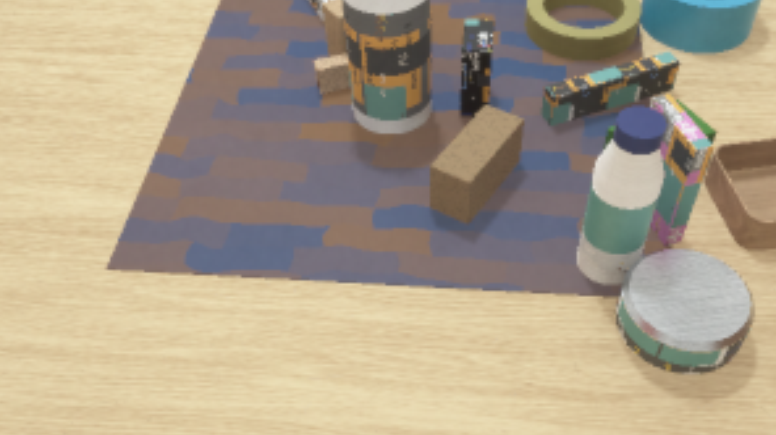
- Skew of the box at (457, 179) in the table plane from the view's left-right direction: 56 degrees
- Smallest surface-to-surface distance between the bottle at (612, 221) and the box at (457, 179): 3.2 in
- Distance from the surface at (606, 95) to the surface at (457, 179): 7.2 in
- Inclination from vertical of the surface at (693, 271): 90 degrees
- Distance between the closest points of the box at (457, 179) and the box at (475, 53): 1.4 in
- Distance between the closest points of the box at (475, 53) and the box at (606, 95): 1.8 in
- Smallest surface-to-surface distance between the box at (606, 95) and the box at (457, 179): 2.0 in
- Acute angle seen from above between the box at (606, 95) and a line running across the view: 21 degrees
